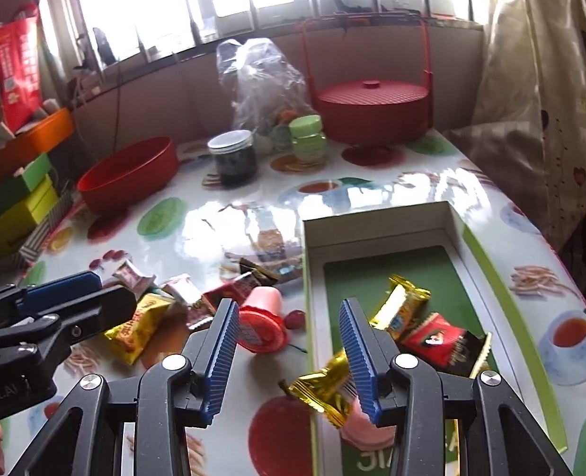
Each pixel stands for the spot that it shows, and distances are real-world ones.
Prompt: Distance of pixel (205,223) relative to pixel (230,152)? Tell me briefly.
Response: About 0.123 metres.

Prompt: Tell me how far into the scene pixel (512,93) sits, measured from the camera. Tell me briefly.
Response: Around 0.498 metres.

Prompt: Is pixel (248,299) nearer than 0.14 metres to the camera or not? Return a boolean.
Response: false

Prompt: Give me the depth of pixel (346,219). Tell me briefly.
Response: Estimated at 0.266 metres.

